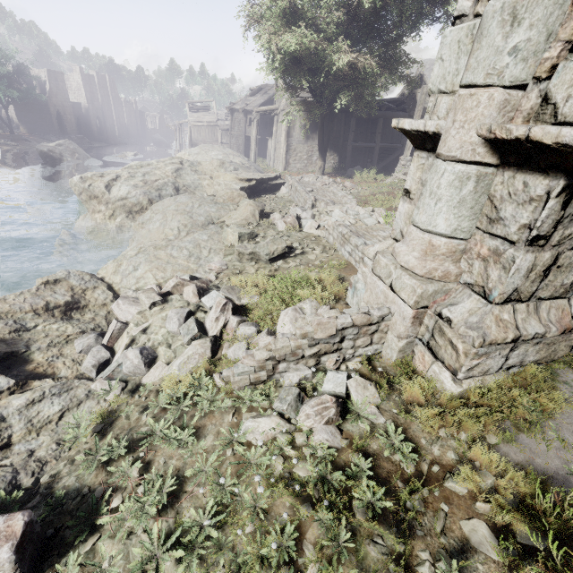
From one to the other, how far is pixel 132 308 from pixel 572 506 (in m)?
6.43

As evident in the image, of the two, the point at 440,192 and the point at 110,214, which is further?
the point at 110,214

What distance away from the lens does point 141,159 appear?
45281 mm

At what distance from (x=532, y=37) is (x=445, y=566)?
4.04 meters

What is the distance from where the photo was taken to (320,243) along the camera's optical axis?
24.9 feet

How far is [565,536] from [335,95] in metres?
18.9

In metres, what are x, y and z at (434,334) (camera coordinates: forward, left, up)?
(3.30, -1.71, -0.55)

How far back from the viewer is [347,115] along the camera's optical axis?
2450 cm

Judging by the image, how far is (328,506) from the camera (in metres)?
2.40

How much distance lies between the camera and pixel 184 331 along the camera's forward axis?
15.7 feet

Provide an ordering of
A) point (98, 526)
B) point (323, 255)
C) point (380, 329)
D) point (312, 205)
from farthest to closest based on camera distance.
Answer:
point (312, 205), point (323, 255), point (380, 329), point (98, 526)

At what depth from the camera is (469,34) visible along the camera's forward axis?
2918 mm

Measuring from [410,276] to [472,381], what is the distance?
1.29 metres

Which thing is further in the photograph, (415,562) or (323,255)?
(323,255)

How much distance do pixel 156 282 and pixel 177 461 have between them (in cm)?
439

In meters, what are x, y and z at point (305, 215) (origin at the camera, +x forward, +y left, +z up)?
(9.41, -0.63, 2.34)

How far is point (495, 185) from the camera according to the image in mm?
2799

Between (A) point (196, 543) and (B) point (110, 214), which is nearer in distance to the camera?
(A) point (196, 543)

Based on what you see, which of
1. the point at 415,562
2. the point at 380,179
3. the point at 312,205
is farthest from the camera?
the point at 380,179

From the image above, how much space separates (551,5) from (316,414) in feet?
12.9

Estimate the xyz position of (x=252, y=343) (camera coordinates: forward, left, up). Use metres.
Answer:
(4.32, 0.52, -0.86)

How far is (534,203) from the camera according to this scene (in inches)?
98.0

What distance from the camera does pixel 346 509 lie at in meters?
2.40
